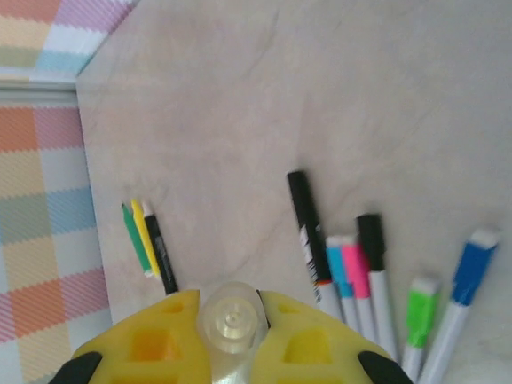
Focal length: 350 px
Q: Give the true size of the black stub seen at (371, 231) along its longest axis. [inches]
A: I make the black stub seen at (371, 231) about 1.4 inches.
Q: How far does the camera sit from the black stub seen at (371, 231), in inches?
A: Somewhere near 8.4 inches.
